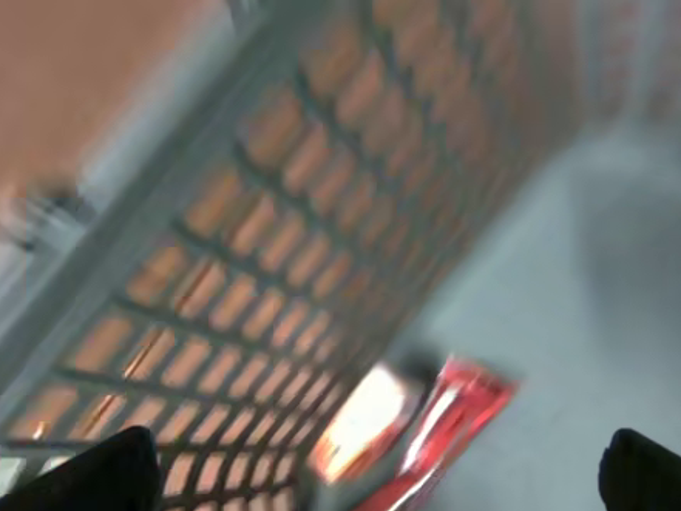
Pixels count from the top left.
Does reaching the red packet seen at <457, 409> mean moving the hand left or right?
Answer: Right for the red packet seen at <457, 409>.
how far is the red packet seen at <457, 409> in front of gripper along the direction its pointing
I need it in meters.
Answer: Around 0.183m forward.
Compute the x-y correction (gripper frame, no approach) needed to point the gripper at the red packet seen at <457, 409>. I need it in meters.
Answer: It's 0.053m right and 0.146m down in the gripper's frame.
